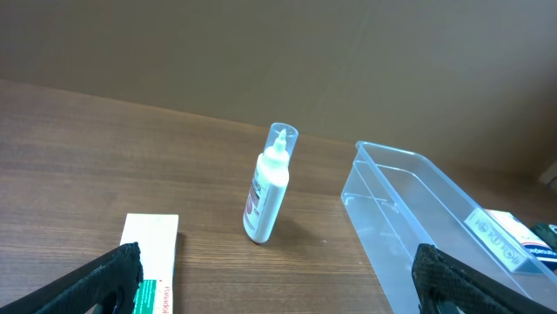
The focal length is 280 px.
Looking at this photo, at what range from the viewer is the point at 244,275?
11.42 inches

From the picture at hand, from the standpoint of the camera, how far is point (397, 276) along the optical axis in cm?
30.3

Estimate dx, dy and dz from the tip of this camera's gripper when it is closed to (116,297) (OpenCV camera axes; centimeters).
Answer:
(-4.7, 0.8, -1.2)

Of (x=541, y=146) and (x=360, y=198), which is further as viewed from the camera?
(x=541, y=146)

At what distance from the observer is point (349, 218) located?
0.423 meters

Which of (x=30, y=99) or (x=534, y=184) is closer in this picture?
(x=30, y=99)

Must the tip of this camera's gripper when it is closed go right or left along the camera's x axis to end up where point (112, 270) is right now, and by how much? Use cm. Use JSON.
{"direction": "left", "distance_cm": 4.6}

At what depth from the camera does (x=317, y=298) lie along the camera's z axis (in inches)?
11.39

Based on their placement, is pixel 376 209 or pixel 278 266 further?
pixel 376 209

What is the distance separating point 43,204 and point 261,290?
247mm

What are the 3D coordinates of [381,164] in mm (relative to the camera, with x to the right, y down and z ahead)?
(165, 11, 456)

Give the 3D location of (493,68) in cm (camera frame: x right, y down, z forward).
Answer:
(47.8, -20.0, 62.6)

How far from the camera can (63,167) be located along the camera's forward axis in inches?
13.75

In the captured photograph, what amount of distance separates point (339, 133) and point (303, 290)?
43.2 cm

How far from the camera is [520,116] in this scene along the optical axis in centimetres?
71.1

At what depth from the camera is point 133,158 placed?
406 mm

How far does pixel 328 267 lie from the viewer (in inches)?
13.02

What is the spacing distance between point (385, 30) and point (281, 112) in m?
0.261

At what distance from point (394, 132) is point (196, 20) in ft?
1.635

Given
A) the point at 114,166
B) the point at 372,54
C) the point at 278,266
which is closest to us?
the point at 278,266

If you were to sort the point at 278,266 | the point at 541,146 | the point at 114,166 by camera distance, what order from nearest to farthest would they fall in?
the point at 278,266 → the point at 114,166 → the point at 541,146

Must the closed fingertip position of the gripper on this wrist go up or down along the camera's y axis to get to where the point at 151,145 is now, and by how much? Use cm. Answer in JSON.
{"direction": "up", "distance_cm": 5.4}

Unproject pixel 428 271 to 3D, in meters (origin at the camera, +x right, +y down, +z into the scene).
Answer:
(0.046, 0.035, 0.086)

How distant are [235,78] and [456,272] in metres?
0.536

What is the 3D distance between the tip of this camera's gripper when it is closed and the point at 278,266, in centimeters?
23.3

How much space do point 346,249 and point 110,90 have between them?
19.95 inches

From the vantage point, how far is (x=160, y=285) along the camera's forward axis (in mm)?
224
